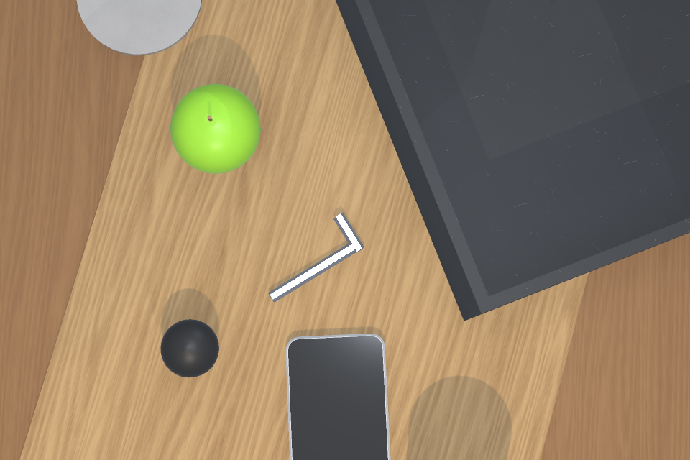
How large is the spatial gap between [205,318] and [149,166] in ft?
0.411

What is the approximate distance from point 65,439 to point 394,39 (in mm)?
393

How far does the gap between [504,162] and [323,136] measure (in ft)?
0.462

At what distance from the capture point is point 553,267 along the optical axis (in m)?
0.886

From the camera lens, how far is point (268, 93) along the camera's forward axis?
2.973 feet

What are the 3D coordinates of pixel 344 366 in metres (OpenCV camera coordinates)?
(0.000, 0.102, 0.873)

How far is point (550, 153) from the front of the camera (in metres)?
0.896

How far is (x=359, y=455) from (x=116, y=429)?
0.601ft

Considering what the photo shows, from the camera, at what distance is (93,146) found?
0.905 m

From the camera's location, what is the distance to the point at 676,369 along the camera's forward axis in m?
0.881

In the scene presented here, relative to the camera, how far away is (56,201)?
2.952ft

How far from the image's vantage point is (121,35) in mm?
908

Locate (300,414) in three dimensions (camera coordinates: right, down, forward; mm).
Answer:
(-33, 137, 869)

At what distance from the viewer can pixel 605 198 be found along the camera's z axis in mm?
892
